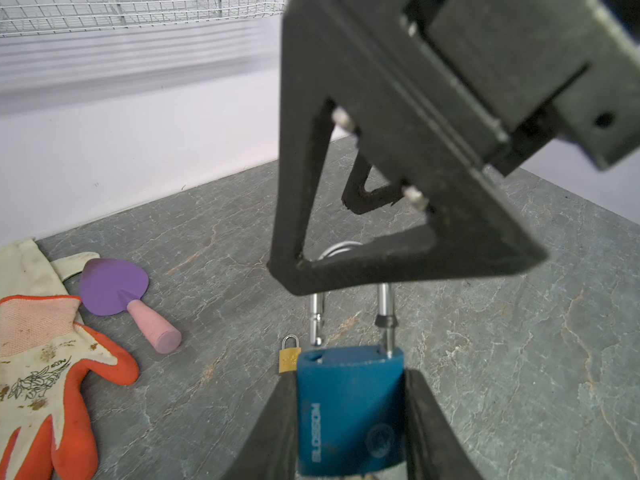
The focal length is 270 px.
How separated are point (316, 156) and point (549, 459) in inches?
13.47

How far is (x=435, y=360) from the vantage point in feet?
0.99

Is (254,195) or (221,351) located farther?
(254,195)

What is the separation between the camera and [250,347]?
1.087ft

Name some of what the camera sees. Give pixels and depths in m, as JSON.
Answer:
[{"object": "pink handle", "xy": [155, 327], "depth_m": 0.319}, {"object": "small brass padlock", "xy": [289, 359], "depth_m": 0.306}, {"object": "blue padlock", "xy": [349, 411], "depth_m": 0.084}]

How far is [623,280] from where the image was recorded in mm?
351

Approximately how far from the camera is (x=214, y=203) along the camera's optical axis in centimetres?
52.8

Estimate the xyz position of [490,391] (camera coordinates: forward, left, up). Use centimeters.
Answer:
(27.5, -18.4, -15.2)

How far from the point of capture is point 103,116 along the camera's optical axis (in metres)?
0.47

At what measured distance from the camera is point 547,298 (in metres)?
0.34

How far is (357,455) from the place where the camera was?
8.1 centimetres

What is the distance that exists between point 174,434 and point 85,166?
1.439 ft

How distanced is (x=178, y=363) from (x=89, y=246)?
0.919 ft

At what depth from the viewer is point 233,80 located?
0.54 metres

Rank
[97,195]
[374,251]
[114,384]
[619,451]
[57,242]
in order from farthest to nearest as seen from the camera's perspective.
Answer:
[97,195] > [57,242] > [114,384] > [619,451] > [374,251]

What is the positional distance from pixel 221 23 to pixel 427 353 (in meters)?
0.60

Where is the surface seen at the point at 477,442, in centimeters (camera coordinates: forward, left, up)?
(24.7, -15.1, -18.1)
